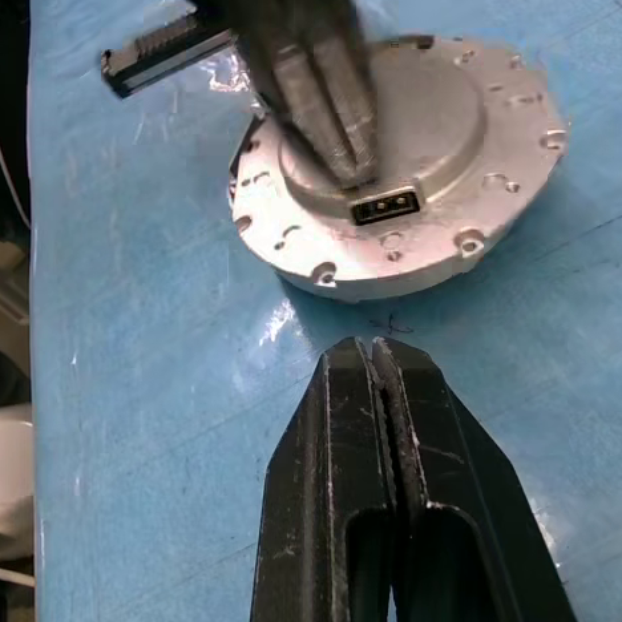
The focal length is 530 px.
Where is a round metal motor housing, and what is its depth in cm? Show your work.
Pixel: (471, 125)
Edge pixels: (262, 260), (545, 79)
Size in the image = √((545 - 262)² + (260 - 79)²) = 336 px
Physical size ≈ 9.6 cm
Depth = focal length · physical size / size in the image = 530 · 9.6 / 336 = 15.1 cm
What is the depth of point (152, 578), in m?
0.140
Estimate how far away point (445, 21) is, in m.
0.235
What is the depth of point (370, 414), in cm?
7.1
